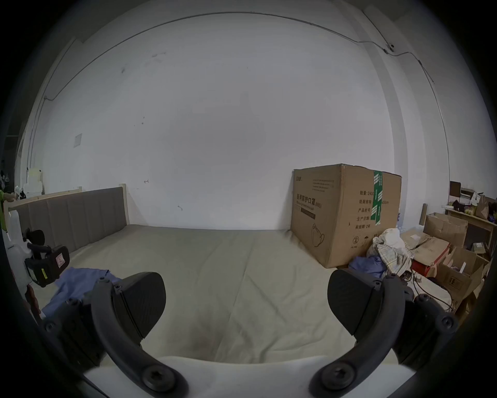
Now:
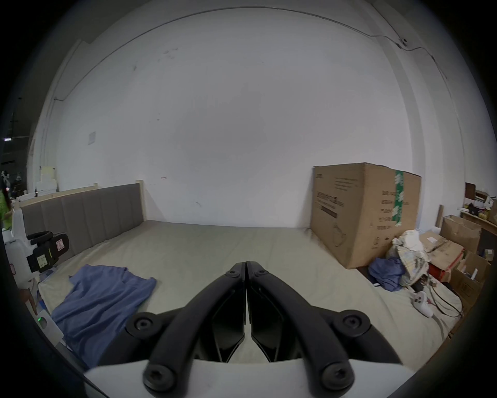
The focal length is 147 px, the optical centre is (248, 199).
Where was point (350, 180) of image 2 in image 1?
[327, 181]
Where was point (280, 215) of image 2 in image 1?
[260, 218]
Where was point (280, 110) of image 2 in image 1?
[260, 114]
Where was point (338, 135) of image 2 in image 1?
[318, 138]
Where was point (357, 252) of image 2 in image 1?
[336, 251]
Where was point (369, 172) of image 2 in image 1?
[346, 173]
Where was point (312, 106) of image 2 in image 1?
[293, 110]
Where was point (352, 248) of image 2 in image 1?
[331, 248]
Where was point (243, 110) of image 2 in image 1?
[224, 114]
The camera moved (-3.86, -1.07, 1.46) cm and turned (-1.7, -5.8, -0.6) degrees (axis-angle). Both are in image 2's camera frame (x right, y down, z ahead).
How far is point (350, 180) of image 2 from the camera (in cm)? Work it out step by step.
Same point in image 1: (327, 181)
Lens distortion: too large to triangulate
Depth by eye ≈ 59.9 cm
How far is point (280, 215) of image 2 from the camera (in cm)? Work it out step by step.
Same point in image 1: (260, 218)
Lens distortion: small
Corrected for the turn = (260, 218) rotated by (1.7, 5.8, 0.6) degrees = (275, 214)
Parallax in x = 275 - 280 = -5 px, too small to triangulate
Depth by eye ≈ 117.0 cm
